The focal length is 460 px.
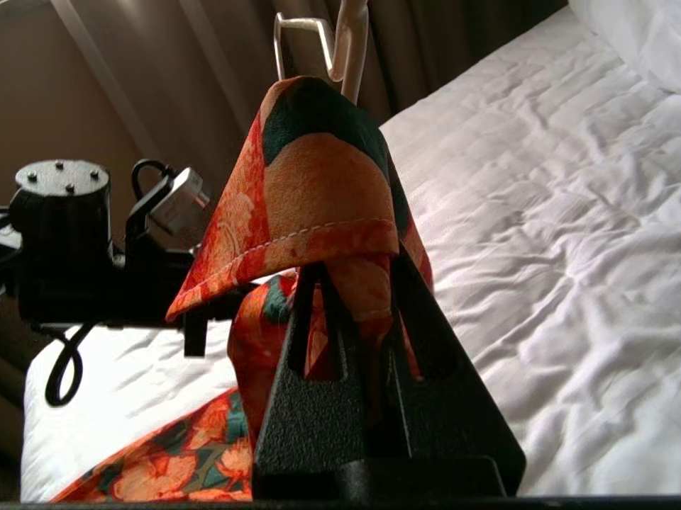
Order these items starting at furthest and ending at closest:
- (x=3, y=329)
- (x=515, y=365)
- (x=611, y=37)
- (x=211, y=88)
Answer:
(x=211, y=88)
(x=3, y=329)
(x=611, y=37)
(x=515, y=365)

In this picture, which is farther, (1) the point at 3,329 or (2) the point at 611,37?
(1) the point at 3,329

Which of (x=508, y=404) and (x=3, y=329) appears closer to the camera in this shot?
(x=508, y=404)

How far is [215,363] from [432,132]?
0.586 m

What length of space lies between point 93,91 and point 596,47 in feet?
4.278

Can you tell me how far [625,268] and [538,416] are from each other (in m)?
0.209

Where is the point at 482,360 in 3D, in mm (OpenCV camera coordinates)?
(148, 111, 484)

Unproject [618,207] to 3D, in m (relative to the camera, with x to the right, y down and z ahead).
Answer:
(0.352, -0.060, 0.595)

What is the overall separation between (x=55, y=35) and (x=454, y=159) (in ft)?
3.778

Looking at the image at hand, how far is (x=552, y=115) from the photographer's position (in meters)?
0.804

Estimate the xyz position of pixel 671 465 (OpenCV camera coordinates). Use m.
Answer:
(0.255, 0.162, 0.361)

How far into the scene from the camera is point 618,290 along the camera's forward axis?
496 millimetres

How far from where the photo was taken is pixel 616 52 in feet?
2.925

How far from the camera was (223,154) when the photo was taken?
1706 mm

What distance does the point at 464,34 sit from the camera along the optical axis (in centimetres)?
180.2

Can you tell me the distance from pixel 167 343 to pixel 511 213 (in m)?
0.526

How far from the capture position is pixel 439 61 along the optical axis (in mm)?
1778

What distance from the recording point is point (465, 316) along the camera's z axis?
53.0 cm

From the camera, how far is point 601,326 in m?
0.472

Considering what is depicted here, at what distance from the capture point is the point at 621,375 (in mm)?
428

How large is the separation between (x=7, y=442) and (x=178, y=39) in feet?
4.461

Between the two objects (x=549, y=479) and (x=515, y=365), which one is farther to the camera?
(x=515, y=365)

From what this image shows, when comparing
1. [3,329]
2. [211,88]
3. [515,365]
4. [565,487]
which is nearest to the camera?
[565,487]
